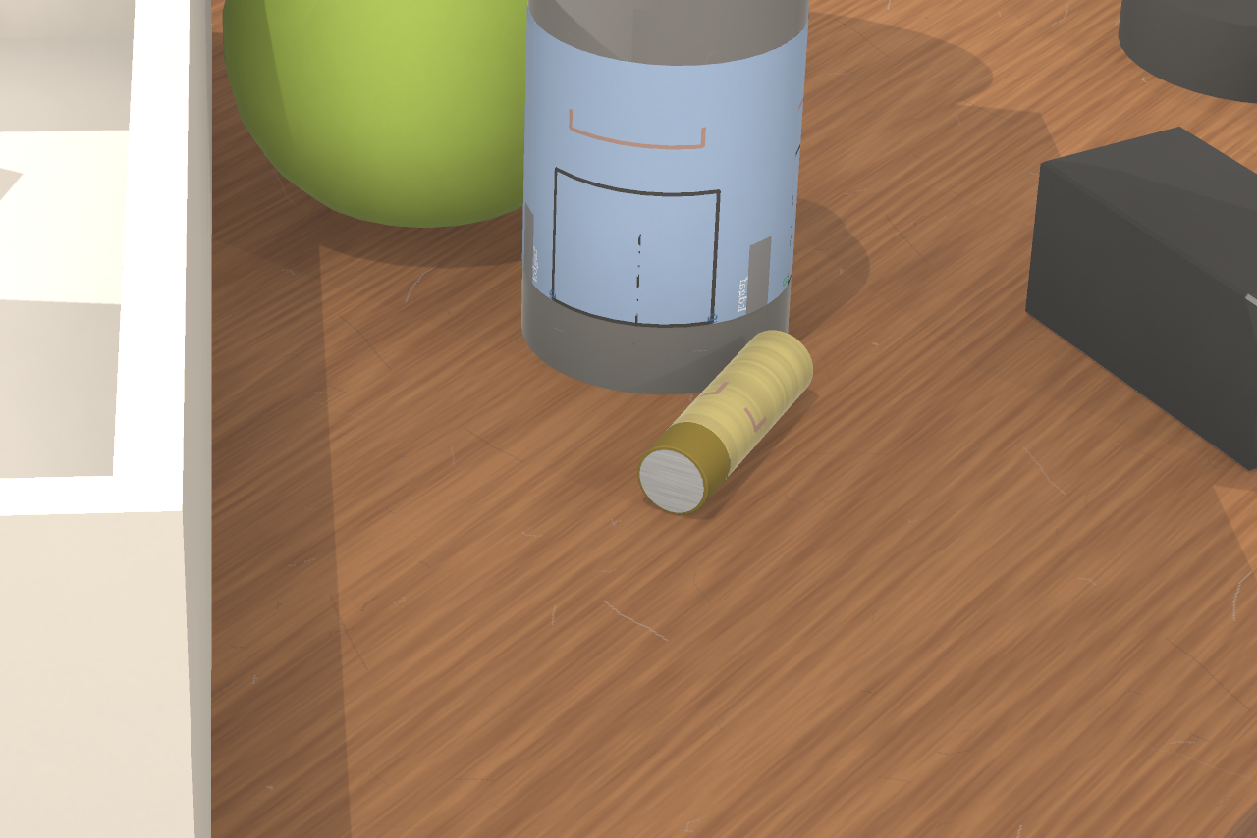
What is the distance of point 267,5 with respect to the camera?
0.70 metres

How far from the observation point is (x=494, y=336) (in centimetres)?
69.8

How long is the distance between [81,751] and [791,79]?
0.27 m

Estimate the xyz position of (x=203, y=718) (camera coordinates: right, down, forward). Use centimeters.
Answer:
(-6.3, 4.4, 51.8)

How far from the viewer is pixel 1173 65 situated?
808 mm

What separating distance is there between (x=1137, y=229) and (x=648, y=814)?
0.18 m

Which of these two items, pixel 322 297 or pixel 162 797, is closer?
pixel 162 797

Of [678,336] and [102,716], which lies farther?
[678,336]

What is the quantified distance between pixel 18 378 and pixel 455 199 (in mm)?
97

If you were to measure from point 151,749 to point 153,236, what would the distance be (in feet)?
0.26

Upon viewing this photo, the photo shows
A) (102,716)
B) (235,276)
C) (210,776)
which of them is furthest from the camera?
(235,276)

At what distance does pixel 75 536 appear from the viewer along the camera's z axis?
416 millimetres

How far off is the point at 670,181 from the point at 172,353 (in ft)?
0.73

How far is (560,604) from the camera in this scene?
61.6 centimetres

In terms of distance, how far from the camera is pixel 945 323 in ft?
2.33

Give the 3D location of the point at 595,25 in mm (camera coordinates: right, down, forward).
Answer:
(-6, -73, 644)

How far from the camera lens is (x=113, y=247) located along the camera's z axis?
718mm

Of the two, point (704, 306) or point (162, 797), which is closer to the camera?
point (162, 797)

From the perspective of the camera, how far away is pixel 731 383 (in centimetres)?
65.7

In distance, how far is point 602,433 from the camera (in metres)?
0.67

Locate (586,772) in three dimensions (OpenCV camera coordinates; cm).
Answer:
(-0.7, 5.8, 57.4)

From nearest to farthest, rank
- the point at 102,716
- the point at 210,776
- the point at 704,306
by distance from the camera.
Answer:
the point at 102,716
the point at 210,776
the point at 704,306

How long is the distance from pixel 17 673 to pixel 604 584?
209mm
